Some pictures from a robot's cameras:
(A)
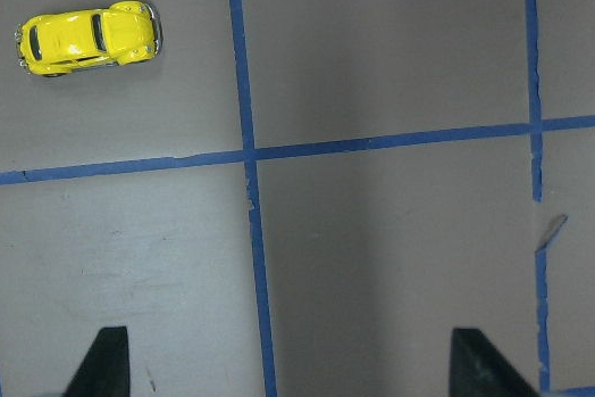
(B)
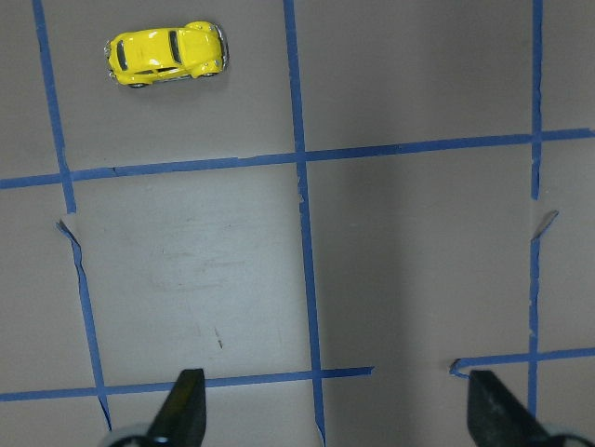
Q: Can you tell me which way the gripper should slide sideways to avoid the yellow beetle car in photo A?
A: Right.
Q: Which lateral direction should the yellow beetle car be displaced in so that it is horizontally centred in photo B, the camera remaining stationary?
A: Right.
